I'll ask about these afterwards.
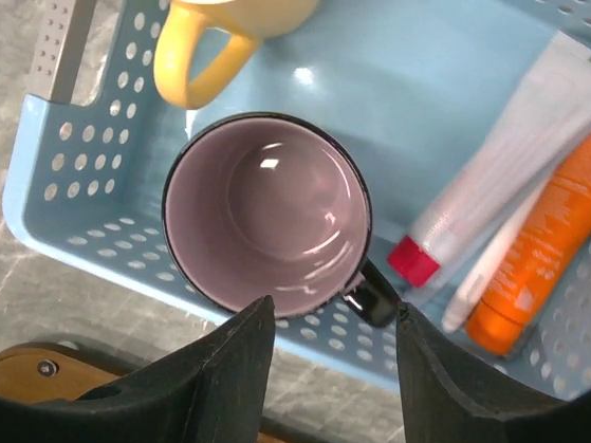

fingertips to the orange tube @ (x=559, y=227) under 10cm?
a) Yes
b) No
b
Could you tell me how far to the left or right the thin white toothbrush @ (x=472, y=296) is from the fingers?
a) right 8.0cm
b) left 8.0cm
a
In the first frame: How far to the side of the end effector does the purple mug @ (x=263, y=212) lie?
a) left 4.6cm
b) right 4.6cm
a
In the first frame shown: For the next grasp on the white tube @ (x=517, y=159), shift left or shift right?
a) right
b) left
a
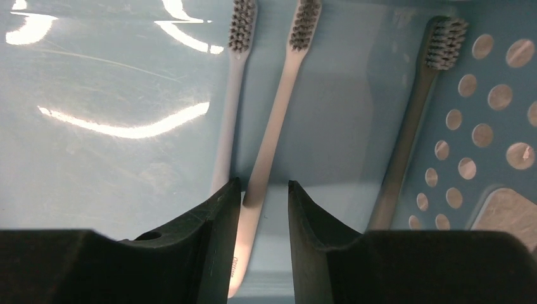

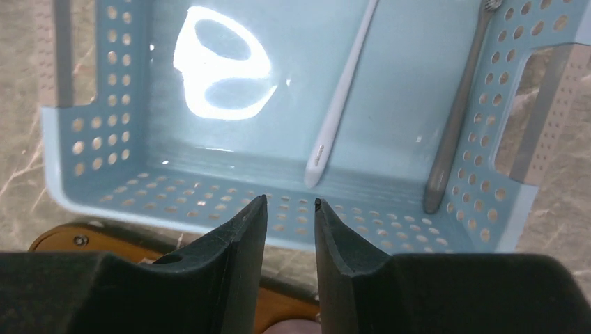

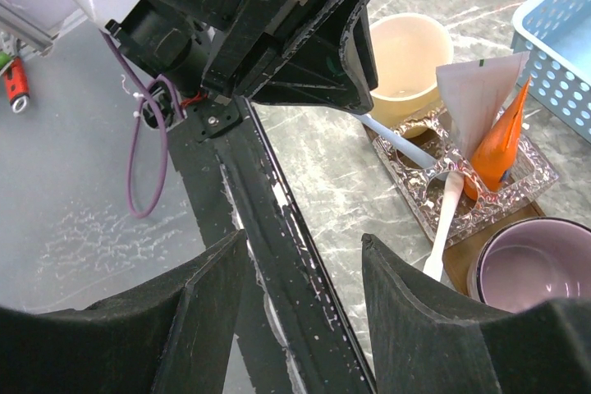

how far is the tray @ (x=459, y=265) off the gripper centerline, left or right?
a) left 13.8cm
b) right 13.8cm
b
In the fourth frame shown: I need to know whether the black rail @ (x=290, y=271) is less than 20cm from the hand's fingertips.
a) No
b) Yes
a
